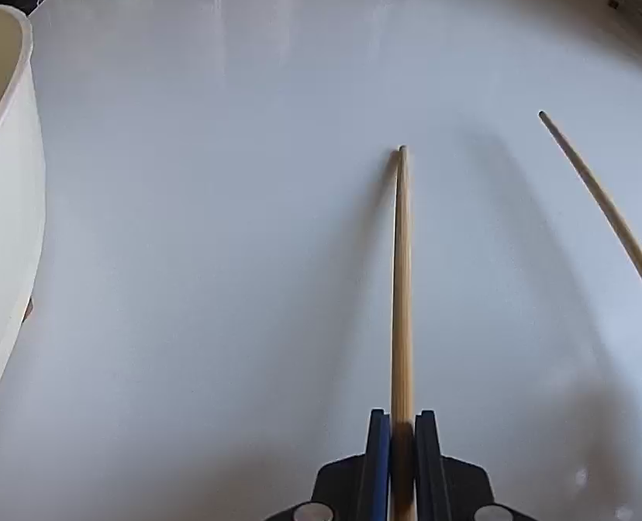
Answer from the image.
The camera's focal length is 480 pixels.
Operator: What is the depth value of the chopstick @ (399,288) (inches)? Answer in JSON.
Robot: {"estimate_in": 6.1}
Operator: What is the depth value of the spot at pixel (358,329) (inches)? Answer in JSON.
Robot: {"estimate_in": 6.8}
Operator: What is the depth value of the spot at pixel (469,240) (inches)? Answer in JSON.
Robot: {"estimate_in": 8.0}
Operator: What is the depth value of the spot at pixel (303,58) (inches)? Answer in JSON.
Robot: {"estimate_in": 11.3}
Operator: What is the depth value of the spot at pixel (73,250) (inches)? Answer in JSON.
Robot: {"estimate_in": 7.4}
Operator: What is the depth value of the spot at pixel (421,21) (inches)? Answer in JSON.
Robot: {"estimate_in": 13.3}
